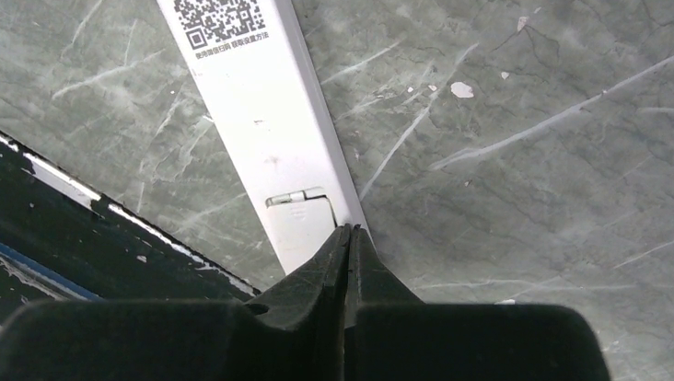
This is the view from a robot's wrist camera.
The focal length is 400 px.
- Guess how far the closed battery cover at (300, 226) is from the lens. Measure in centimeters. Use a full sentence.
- From the viewpoint of this photo, the closed battery cover at (300, 226) is 15 cm away.
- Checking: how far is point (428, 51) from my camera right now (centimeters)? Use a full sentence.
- In camera coordinates, point (428, 51) has a depth of 14 cm.
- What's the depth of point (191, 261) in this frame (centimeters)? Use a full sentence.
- Along the camera's viewing axis, point (191, 261) is 20 cm out.
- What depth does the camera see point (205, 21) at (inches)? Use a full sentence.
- From the viewpoint of this photo, point (205, 21) is 5 in away.
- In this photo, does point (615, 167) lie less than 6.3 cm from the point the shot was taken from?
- no
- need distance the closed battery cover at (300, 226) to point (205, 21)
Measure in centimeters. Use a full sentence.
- Measured point to point, the closed battery cover at (300, 226) and point (205, 21) are 8 cm apart.
